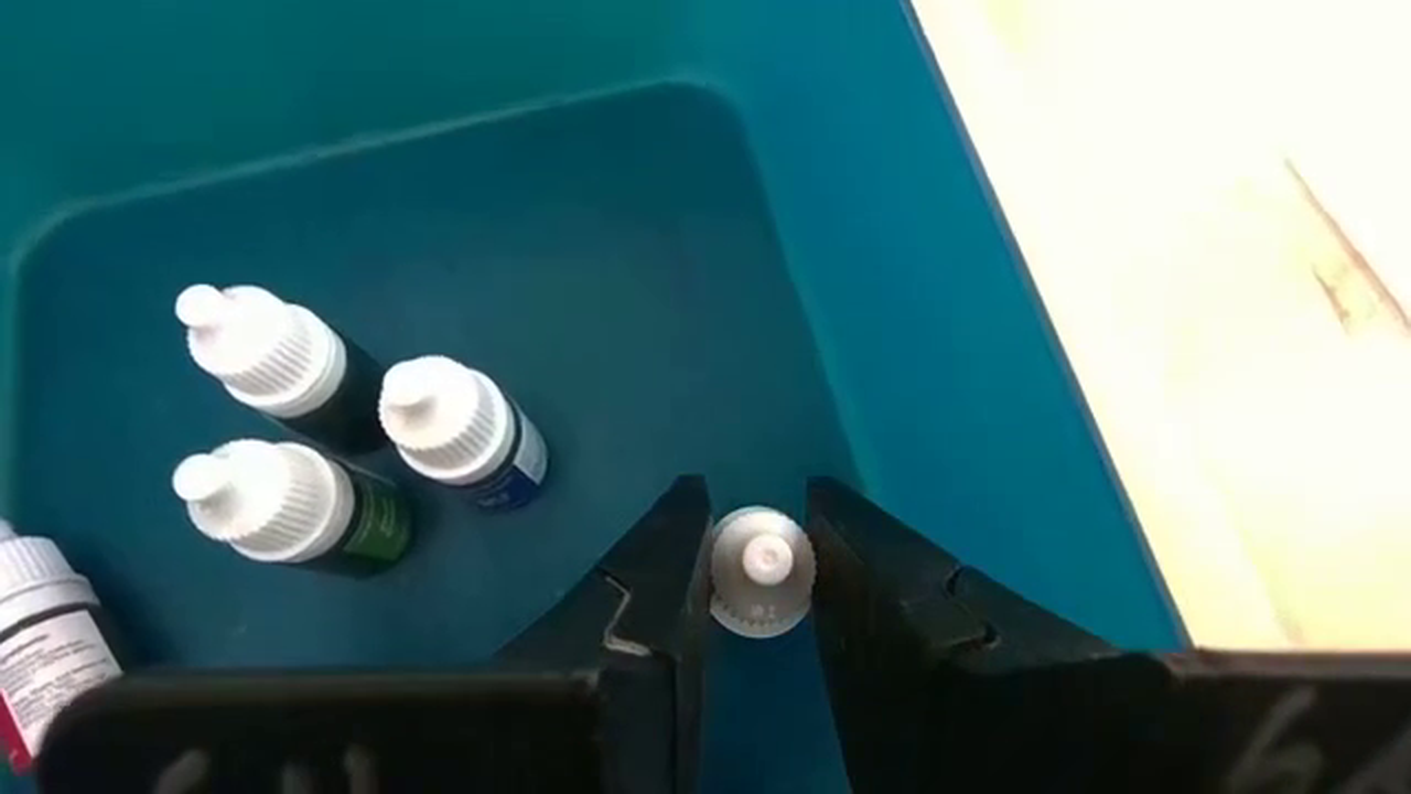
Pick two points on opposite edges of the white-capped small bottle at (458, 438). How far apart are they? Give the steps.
Actual span ≈ 1.8 cm
Edge pixels: (436, 479), (491, 382)
Span in the image = sqrt((491 - 436)^2 + (479 - 382)^2) = 112 px
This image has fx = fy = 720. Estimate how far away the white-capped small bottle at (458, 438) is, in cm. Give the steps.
Depth = focal length * actual span / span in the image = 720 * 1.8 / 112 = 11.6 cm
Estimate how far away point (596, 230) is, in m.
0.158
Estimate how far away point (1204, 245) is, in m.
0.159
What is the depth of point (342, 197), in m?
0.161
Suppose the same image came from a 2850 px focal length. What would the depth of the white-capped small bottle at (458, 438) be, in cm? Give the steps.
Depth = focal length * actual span / span in the image = 2850 * 1.8 / 112 = 45.8 cm
